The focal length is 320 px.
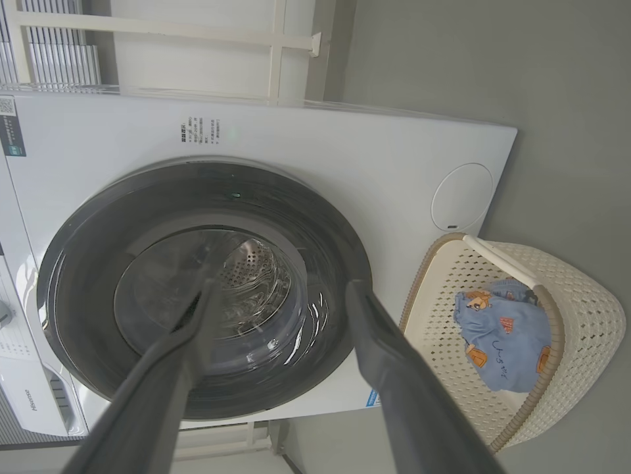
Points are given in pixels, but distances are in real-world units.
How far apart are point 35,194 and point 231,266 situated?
28.1cm

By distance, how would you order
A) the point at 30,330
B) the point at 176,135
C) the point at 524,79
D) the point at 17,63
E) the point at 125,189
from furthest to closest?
the point at 17,63
the point at 524,79
the point at 30,330
the point at 176,135
the point at 125,189

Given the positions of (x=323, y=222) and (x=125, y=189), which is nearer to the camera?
(x=125, y=189)

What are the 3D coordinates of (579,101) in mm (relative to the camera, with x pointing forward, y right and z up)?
(461, 336, 172)

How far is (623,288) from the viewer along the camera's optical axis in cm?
40.5

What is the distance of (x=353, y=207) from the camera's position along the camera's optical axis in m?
0.486

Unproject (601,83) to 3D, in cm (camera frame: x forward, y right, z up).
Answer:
(43.6, 34.4, 18.4)

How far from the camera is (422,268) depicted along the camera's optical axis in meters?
0.530

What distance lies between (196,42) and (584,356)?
1350mm

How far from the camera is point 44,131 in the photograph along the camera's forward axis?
33.6 centimetres

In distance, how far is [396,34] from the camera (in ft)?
2.861

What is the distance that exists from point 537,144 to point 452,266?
209mm

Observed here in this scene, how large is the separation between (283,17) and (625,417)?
1.329 m

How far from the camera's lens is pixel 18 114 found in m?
0.323

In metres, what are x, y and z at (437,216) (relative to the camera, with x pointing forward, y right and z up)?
(0.536, 0.186, 0.030)

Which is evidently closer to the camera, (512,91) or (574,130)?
(574,130)

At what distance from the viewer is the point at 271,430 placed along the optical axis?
73.18 inches

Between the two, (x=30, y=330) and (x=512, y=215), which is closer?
(x=30, y=330)

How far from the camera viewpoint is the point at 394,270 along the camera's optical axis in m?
0.557

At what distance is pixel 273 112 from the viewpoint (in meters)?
0.402

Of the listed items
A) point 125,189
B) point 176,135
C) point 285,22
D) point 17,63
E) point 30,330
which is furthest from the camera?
point 285,22

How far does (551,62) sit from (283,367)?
607mm

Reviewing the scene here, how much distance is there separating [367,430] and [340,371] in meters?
0.480
